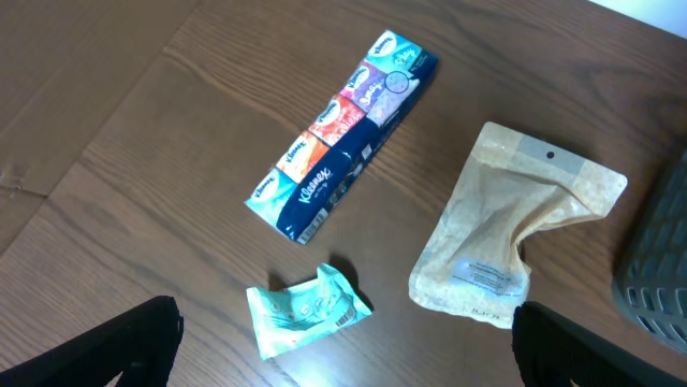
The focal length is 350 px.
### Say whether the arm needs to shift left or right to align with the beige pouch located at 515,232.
The answer is right.

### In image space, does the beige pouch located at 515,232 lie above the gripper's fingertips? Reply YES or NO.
YES.

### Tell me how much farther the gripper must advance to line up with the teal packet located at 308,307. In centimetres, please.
That'd be 21.4 centimetres.

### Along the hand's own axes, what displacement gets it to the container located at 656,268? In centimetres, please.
The TCP reaches the container located at 656,268 after a tool-frame translation of 27.6 centimetres to the right, 12.1 centimetres down and 17.6 centimetres forward.

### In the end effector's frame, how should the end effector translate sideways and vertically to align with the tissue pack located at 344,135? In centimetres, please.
Aligning the claw with the tissue pack located at 344,135 in the gripper frame takes 0.2 centimetres to the left and 3.9 centimetres down.

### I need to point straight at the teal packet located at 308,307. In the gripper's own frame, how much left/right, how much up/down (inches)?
You'd move 1.6 inches to the left and 8.0 inches down.

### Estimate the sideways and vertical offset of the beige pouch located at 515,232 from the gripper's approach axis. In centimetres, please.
The alignment correction needed for the beige pouch located at 515,232 in the gripper frame is 17.2 centimetres to the right and 11.7 centimetres down.

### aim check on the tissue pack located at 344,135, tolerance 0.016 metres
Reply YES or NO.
NO

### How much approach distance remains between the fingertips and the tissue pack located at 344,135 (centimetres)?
Around 30.1 centimetres forward.

